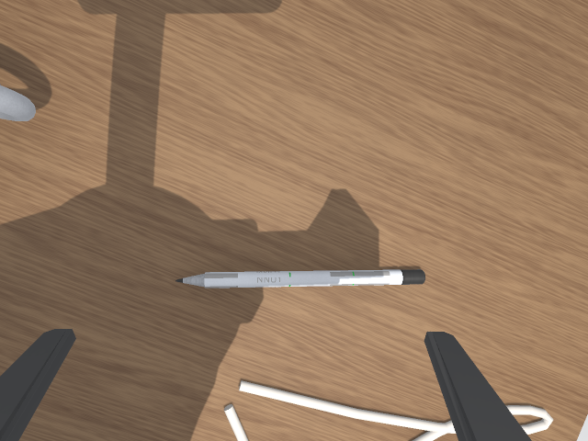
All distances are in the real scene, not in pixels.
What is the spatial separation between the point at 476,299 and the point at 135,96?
0.227 metres

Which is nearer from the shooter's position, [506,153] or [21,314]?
[21,314]

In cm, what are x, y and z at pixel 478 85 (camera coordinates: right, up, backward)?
(10.9, 7.9, -23.6)

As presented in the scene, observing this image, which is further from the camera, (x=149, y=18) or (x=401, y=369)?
(x=401, y=369)

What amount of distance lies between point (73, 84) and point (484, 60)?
230mm

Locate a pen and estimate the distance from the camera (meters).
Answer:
(306, 278), 0.220 meters

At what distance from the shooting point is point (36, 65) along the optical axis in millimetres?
208

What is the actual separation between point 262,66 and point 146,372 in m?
0.180

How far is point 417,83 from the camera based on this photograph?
23.2 cm

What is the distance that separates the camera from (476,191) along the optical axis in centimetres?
23.9

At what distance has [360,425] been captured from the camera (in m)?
0.236

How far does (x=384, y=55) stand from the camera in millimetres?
229

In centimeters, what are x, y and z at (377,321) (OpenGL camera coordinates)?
(4.9, -5.9, -23.5)

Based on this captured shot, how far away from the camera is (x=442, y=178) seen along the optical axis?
23.6cm

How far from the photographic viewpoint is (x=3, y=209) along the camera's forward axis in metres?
0.209

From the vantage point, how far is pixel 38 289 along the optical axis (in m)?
0.212

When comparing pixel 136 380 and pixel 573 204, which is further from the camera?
pixel 573 204

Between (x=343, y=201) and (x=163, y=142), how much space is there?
104mm
